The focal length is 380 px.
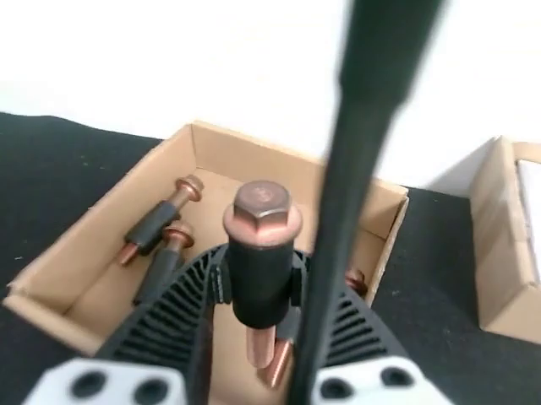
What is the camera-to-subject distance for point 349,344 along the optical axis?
0.279 feet

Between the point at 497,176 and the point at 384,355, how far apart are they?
0.211 m

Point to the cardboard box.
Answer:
(279, 179)

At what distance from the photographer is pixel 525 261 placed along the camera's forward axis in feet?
0.659

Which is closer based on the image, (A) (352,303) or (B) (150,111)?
(A) (352,303)

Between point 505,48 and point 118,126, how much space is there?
0.960 feet

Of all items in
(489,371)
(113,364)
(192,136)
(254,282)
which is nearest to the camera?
(113,364)

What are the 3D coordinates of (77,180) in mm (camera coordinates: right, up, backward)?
(-162, 17, -303)

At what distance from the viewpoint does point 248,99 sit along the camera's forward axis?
278 mm

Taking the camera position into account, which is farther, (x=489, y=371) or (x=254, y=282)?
(x=489, y=371)

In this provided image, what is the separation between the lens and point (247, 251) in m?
0.101

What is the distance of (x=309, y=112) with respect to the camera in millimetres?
278

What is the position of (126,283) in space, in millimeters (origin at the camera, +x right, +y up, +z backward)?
(-99, -51, -242)

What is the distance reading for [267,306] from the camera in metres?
0.121

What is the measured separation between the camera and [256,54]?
25.1cm

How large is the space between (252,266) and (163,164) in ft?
0.627

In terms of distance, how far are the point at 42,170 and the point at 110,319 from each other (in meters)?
0.160

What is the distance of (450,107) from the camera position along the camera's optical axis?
0.814ft

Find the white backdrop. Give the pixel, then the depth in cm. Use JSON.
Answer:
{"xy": [128, 59], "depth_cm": 27.6}
